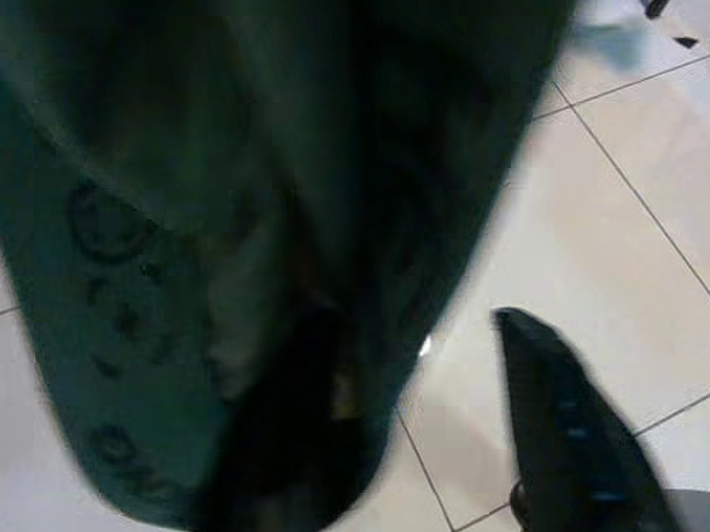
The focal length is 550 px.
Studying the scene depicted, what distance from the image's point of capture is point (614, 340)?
0.79 m

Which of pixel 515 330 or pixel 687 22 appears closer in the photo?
pixel 515 330

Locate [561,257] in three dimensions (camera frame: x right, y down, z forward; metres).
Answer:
(0.325, -0.013, 0.842)

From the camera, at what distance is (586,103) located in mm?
963

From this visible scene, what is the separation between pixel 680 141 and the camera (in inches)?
36.87

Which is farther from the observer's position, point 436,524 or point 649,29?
point 649,29

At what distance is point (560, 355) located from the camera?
87mm

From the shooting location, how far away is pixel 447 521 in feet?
2.31

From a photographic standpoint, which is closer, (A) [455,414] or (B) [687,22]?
(A) [455,414]

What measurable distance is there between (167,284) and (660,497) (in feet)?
0.31

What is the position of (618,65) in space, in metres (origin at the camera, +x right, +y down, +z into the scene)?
(0.503, -0.384, 1.002)

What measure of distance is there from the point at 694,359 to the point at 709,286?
12.9 centimetres

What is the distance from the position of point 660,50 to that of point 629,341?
613 mm

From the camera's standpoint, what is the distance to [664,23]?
3.444 ft

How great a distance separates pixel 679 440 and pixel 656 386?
0.08 m

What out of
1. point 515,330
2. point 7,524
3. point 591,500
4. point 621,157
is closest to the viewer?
point 591,500

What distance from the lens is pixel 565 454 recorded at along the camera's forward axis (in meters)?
0.07

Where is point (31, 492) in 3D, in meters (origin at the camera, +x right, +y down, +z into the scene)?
(-0.402, 0.282, 0.707)

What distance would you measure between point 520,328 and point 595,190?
35.27 inches

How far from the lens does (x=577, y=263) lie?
83.9 centimetres

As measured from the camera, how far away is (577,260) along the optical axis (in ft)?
2.76

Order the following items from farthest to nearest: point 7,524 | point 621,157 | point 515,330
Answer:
point 621,157, point 7,524, point 515,330

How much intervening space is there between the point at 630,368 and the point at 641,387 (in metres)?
0.03
